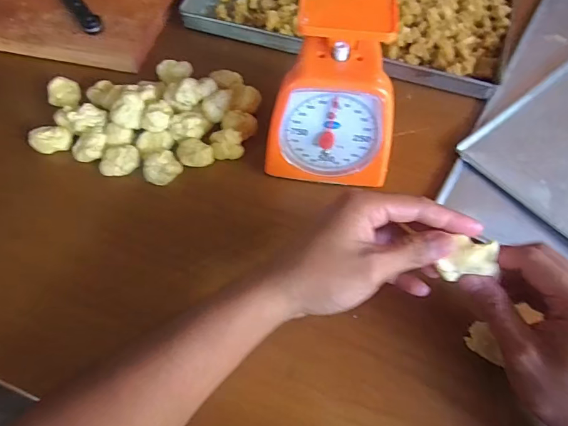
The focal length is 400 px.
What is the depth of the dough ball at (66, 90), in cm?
47.9
